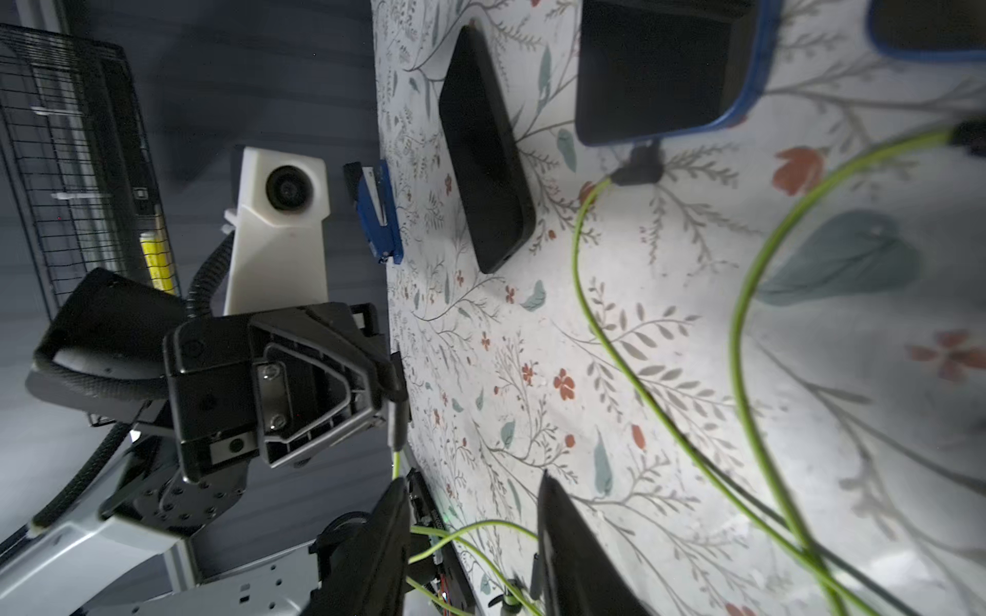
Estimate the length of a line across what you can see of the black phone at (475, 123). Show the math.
Real size ≈ 15.0 cm
Endpoints: (454, 47), (511, 254)
Size in pixels = sqrt((511 - 454)^2 + (254 - 47)^2) = 215 px
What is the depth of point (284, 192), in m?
0.165
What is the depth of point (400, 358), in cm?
54.3
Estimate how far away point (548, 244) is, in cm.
19.0
